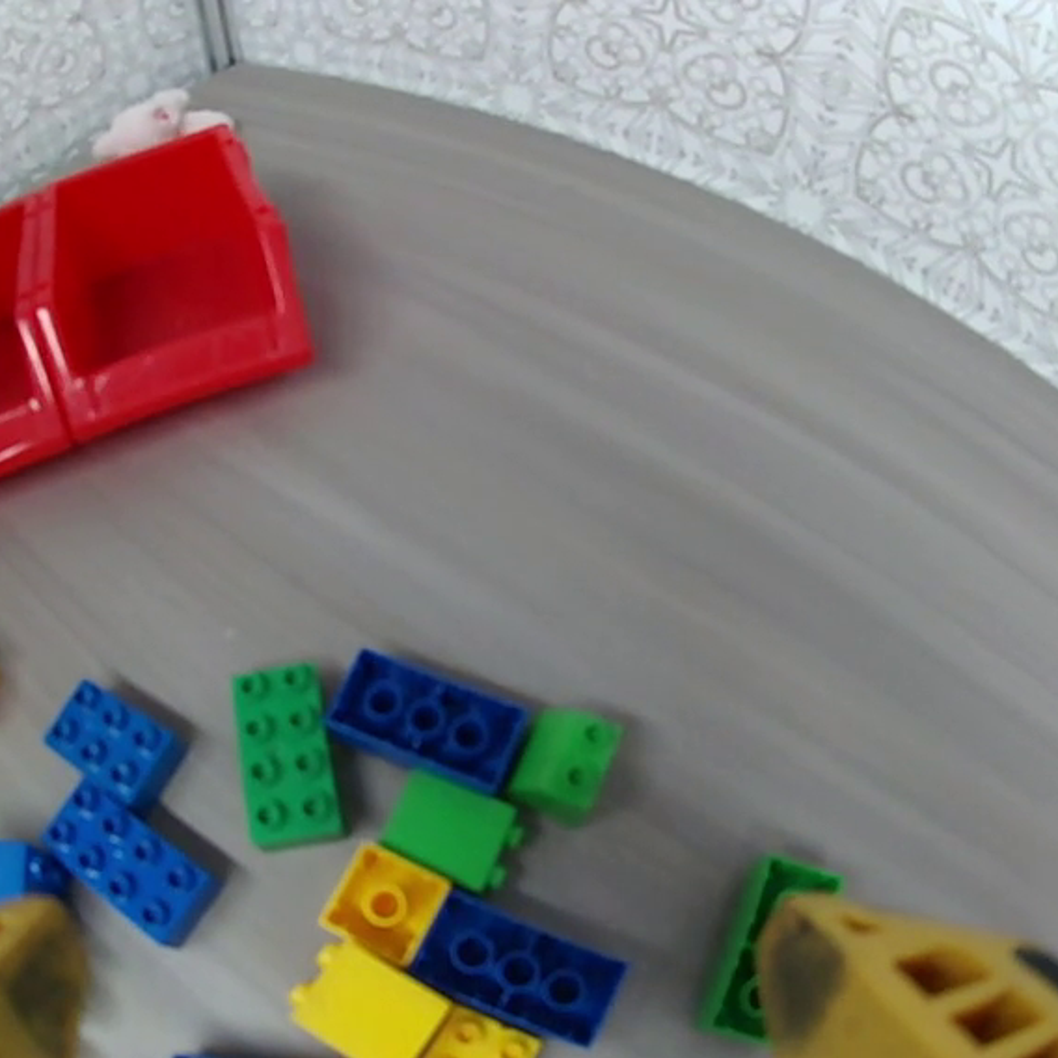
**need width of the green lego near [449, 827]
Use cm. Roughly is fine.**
around 4 centimetres

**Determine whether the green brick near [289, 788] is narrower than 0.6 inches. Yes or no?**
no

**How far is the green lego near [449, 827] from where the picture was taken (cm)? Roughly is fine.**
around 25 centimetres

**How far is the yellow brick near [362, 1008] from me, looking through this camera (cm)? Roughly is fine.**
around 21 centimetres

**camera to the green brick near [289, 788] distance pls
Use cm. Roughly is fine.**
around 26 centimetres

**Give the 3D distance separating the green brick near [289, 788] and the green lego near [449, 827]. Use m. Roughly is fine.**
around 0.06 metres

